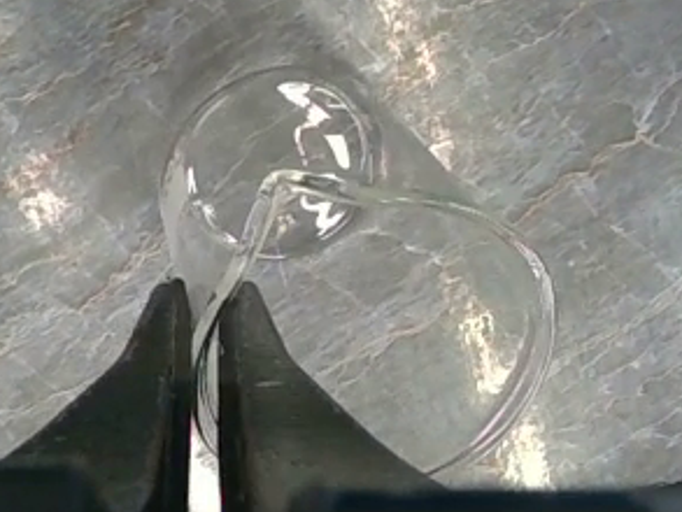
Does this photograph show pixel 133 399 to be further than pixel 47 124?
No

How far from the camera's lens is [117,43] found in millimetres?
175

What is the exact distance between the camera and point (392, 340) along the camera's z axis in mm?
230

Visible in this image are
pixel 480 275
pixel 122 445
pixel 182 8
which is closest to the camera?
pixel 122 445

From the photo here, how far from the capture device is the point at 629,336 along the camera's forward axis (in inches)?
9.72

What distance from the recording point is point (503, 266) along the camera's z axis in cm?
22.6

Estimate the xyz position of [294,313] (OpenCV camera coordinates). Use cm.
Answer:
(-1.2, 1.3, 21.9)

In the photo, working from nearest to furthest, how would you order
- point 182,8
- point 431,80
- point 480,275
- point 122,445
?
point 122,445 → point 182,8 → point 431,80 → point 480,275

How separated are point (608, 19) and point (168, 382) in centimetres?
13.9

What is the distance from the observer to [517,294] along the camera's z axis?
9.11 inches

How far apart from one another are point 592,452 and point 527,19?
13.0cm

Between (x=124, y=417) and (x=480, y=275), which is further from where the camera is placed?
(x=480, y=275)

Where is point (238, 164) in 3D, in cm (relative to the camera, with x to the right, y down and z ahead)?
(-2.2, -2.0, 19.5)

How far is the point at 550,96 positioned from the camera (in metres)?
0.205

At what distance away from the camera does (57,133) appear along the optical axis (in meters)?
0.181

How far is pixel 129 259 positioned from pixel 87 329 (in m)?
0.021

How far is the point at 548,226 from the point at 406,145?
4.3cm

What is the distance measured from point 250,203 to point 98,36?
5.0 cm

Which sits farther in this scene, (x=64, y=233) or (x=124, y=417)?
(x=64, y=233)

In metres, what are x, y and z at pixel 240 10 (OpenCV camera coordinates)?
(-0.020, -0.049, 0.178)

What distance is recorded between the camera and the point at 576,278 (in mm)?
233

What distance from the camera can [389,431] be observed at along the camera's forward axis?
24.5 cm

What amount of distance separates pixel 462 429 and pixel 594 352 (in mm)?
39
